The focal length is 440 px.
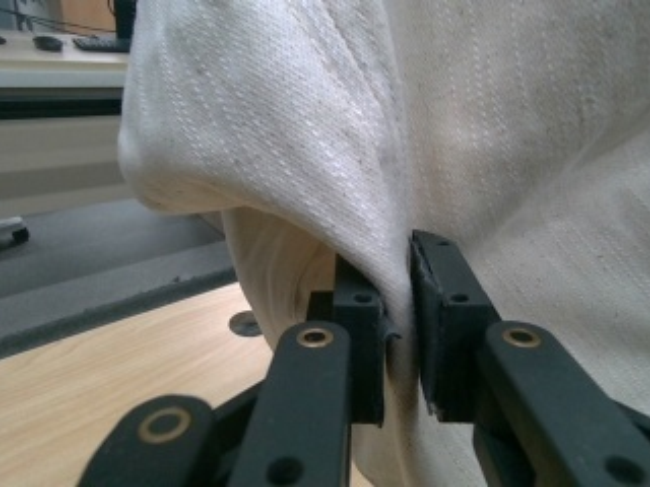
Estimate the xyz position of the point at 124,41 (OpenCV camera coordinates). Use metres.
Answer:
(-0.647, -0.657, 1.449)

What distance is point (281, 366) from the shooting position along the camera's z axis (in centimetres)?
6.5

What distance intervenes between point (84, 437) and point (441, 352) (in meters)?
0.393

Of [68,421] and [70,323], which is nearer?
[68,421]

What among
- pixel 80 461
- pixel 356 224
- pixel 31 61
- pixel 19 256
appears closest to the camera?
pixel 356 224

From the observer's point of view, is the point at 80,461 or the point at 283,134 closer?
the point at 283,134

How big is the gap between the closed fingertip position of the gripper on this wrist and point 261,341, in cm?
40.8

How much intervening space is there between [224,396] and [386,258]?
38.0 cm

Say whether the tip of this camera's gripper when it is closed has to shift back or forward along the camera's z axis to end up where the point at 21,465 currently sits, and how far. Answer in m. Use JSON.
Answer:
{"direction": "forward", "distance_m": 0.233}

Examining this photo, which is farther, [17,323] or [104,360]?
[17,323]

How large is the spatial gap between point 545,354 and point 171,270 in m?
1.652

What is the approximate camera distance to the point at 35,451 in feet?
1.166

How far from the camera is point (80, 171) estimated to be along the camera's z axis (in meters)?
1.287

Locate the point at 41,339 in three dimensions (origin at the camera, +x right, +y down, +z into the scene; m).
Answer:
(-0.775, 0.265, 1.235)

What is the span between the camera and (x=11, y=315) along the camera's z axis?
130.6 centimetres

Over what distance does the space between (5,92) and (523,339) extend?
1.268 meters

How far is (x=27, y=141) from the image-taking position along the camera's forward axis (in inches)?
46.23

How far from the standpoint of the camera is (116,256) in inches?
64.90

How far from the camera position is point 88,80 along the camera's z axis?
1104 millimetres

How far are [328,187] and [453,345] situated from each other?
0.038 meters

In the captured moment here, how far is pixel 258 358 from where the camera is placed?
474 millimetres

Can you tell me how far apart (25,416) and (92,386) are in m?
0.053

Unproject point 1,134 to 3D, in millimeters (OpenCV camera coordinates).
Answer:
(-808, -272, 1130)

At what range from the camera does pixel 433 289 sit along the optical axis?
0.081m

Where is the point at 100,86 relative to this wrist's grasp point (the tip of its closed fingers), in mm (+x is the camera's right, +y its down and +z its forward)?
(-579, -403, 1014)

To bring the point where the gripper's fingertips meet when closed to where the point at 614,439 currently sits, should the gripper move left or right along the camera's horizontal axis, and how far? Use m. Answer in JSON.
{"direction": "right", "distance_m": 0.017}

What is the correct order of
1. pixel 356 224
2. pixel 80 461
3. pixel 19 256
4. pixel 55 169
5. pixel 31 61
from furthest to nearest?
pixel 19 256 > pixel 55 169 > pixel 31 61 > pixel 80 461 > pixel 356 224
